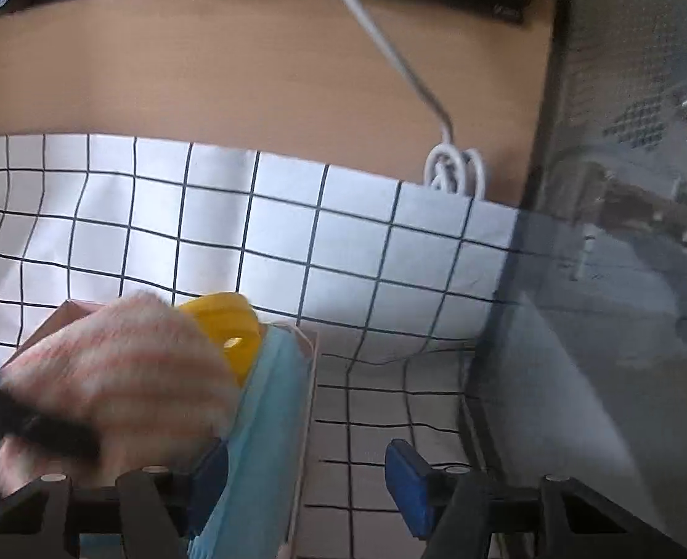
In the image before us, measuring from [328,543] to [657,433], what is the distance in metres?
0.177

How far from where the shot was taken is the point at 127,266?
0.311 m

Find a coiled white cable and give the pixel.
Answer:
[452, 168]

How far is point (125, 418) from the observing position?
0.164 meters

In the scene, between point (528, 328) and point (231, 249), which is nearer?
point (528, 328)

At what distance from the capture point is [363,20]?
228 mm

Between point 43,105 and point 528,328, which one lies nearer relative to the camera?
point 528,328

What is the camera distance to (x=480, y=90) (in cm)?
30.0

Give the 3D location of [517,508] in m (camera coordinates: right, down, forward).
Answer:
(0.035, 0.043, 0.076)

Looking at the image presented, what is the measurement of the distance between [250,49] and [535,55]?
0.204m

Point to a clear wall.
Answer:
[636, 263]

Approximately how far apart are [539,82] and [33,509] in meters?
0.362

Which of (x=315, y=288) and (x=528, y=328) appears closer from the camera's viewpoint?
(x=528, y=328)

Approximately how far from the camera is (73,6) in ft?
0.903

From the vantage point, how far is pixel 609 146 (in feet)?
0.626

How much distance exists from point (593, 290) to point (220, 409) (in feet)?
0.595

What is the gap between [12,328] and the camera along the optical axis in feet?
1.000

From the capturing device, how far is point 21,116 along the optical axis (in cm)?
30.4

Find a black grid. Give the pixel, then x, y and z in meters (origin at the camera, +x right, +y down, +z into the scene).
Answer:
(174, 231), at (-0.116, -0.035, 0.303)

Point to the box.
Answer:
(307, 417)

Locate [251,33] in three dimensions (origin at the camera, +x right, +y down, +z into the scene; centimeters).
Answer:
(-6.1, -17.8, 29.1)
